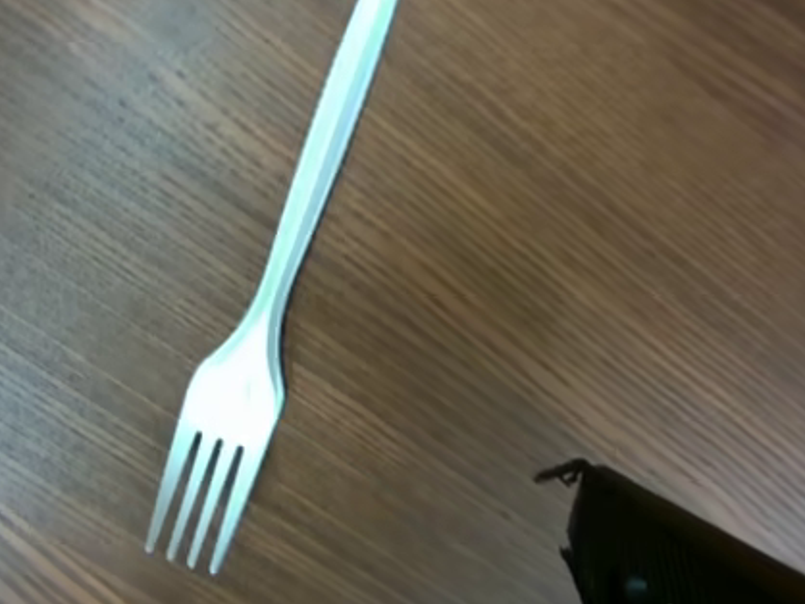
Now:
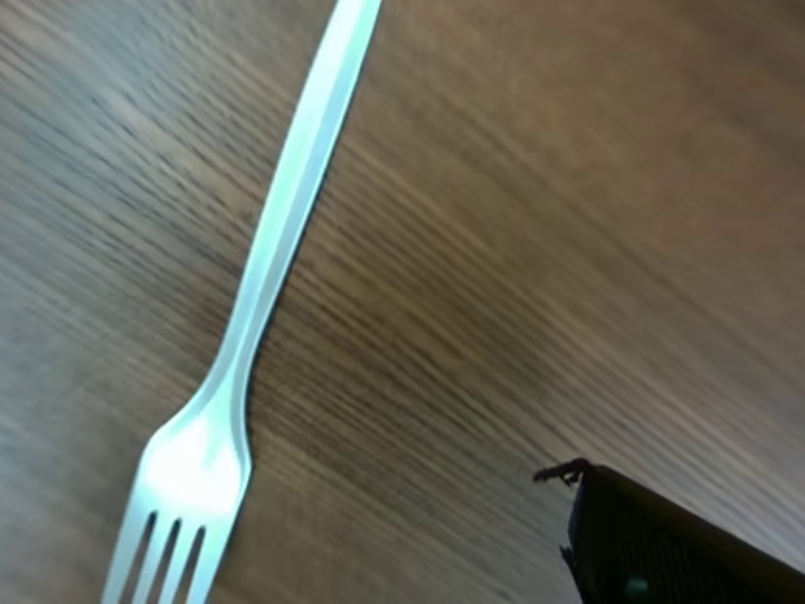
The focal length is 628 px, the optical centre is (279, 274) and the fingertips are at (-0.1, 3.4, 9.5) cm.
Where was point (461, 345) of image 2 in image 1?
[467, 292]
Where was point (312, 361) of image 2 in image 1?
[337, 305]
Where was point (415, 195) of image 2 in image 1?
[427, 159]
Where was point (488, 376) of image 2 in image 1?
[491, 320]
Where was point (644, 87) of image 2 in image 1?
[628, 65]
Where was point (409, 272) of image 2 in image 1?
[421, 226]
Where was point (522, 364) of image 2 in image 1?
[522, 309]
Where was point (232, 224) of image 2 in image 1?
[268, 183]
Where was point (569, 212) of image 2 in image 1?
[563, 174]
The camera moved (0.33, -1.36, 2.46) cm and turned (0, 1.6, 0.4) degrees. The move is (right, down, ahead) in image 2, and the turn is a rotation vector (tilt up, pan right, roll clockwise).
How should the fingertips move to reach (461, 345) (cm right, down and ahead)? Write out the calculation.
Match in image 1: (467, 292)
Lens distortion: small
Corrected for the turn = (467, 292) rotated by (0, -1.6, -0.4) degrees = (448, 291)
Disparity in y = 291 - 345 = -54 px
Pixels from centre = 291 - 274 = 17 px
Depth = (focal length * move down - pixels from centre * move ahead) / disparity = (628 * (-1.36) - 17 * 2.46) / (-54) = (-854.08 - 41.82) / (-54) = -895.9 / (-54) = 16.6 cm
Right of the camera = (x - centre x) * depth / focal length = (461 - 279) * 16.6 / 628 = 4.8 cm
Down from the camera = (y - centre y) * depth / focal length = (345 - 274) * 16.6 / 628 = 1.9 cm
Offset = (right, down, depth) - fingertips = (4.8, 1.9, 16.6) - (-0.1, 3.4, 9.5) = (4.9, -1.5, 7.1) cm
If I closed now, would that point be between the fingertips? no
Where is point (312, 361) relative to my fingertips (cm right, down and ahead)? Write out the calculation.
Match in image 1: (337, 305)
Lens distortion: small
Corrected for the turn = (337, 305) rotated by (0, -1.6, -0.4) degrees = (320, 305)
Disparity in y = 305 - 361 = -56 px
Pixels from centre = 305 - 274 = 31 px
Depth = (focal length * move down - pixels from centre * move ahead) / disparity = (628 * (-1.36) - 31 * 2.46) / (-56) = (-854.08 - 76.26) / (-56) = -930.34 / (-56) = 16.6 cm
Right of the camera = (x - centre x) * depth / focal length = (312 - 279) * 16.6 / 628 = 0.9 cm
Down from the camera = (y - centre y) * depth / focal length = (361 - 274) * 16.6 / 628 = 2.3 cm
Offset = (right, down, depth) - fingertips = (0.9, 2.3, 16.6) - (-0.1, 3.4, 9.5) = (1.0, -1.1, 7.1) cm
If I closed now, would that point be between the fingertips? no
